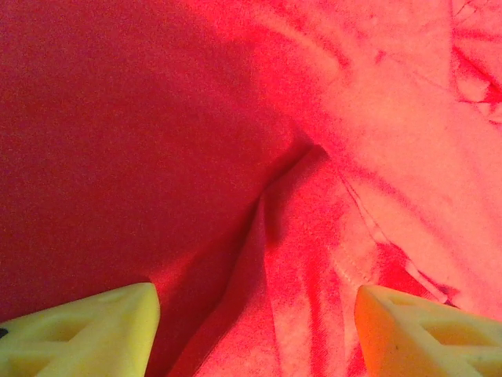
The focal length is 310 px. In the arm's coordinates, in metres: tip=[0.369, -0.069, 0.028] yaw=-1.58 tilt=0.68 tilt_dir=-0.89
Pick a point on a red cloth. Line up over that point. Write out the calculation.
Red cloth: pixel (260, 159)
Going straight down, the gripper lands at: (237, 288)
Offset right in the picture ≈ 0.011 m
Offset up in the picture ≈ 0.044 m
Picture right, in the arm's axes = (cos(yaw), sin(yaw)) = (cos(-1.58), sin(-1.58)) = (-0.009, -1.000)
Picture up, in the arm's axes = (-sin(yaw), cos(yaw)) = (1.000, -0.009)
Move = offset right × picture right + offset up × picture up = 0.011 × (-0.009, -1.000) + 0.044 × (1.000, -0.009) = (0.044, -0.011) m
Target = tip + move = (0.369, -0.069) + (0.044, -0.011) = (0.413, -0.080) m
Length of the move = √(0.044² + (-0.011)²) = 0.045 m
Lined up to begin with (within 0.02 m)? 0.045 ≥ 0.02, so no
